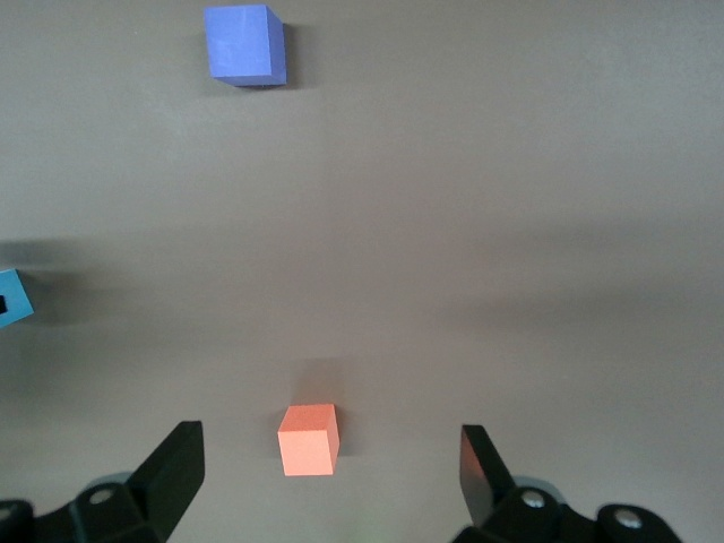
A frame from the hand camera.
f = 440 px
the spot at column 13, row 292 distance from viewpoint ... 54.3cm
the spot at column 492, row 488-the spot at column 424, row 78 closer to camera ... the spot at column 492, row 488
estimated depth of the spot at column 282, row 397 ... 57.3cm
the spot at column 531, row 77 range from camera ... 45.3cm
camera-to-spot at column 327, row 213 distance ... 50.5cm
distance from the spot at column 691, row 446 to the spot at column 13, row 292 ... 87.9cm
